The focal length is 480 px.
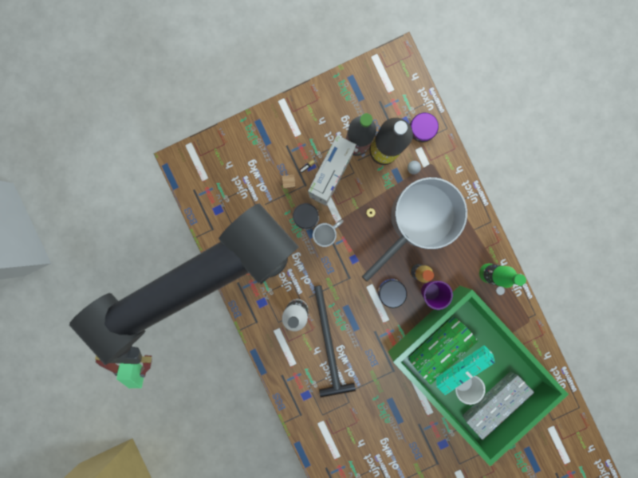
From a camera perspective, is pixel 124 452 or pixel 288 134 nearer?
pixel 288 134

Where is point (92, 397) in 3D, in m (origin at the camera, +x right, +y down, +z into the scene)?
(-0.997, 0.699, 2.088)

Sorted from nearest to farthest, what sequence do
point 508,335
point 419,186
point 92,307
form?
point 92,307
point 508,335
point 419,186

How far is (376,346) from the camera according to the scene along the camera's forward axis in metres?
1.456

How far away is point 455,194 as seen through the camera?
137.3cm

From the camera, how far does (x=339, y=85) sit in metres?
1.453

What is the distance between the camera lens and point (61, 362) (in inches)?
82.22

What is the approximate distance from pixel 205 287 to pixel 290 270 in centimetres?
64.4

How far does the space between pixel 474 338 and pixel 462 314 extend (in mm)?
94

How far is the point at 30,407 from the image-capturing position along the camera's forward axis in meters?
2.090

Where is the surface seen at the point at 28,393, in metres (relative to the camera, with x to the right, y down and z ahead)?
(-1.278, 0.682, 2.090)

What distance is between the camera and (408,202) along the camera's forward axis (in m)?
1.448

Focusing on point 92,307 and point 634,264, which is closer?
point 92,307

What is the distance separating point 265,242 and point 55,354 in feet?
5.811

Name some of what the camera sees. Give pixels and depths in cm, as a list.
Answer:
- bottle [295,315]: 127.6 cm
- cup [470,390]: 143.3 cm
- can [305,216]: 134.5 cm

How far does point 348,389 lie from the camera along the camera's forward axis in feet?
4.693

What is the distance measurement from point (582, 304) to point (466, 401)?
1.020 meters

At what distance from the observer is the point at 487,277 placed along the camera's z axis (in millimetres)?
1379
